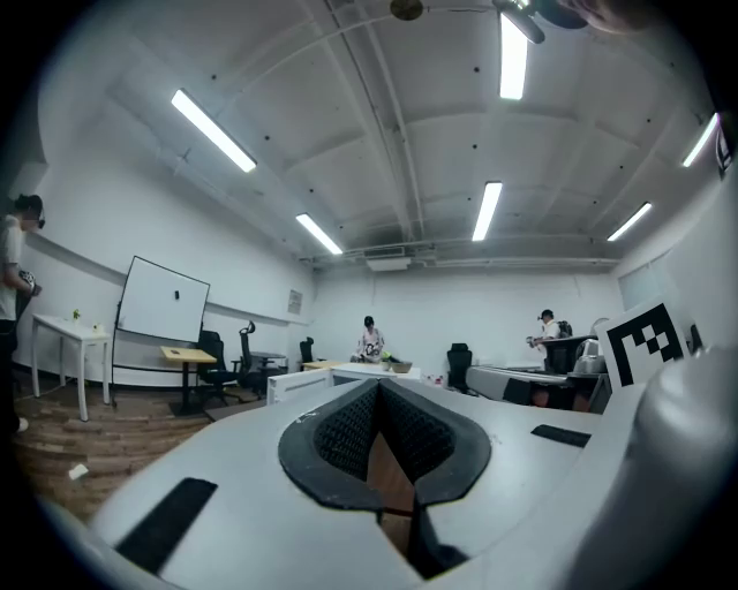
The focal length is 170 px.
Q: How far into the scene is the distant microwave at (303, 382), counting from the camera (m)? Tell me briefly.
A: About 0.64 metres.
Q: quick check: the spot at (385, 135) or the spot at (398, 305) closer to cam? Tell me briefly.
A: The spot at (385, 135).
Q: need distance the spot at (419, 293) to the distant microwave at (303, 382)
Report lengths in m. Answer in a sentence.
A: I'd say 3.66 metres.
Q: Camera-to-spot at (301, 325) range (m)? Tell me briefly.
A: 4.44 metres or so.
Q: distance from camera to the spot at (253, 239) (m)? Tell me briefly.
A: Roughly 3.06 metres from the viewpoint.
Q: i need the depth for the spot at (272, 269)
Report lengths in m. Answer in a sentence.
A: The depth is 3.56 metres.
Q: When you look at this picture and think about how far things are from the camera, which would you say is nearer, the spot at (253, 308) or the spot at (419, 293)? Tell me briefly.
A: The spot at (253, 308), I think.
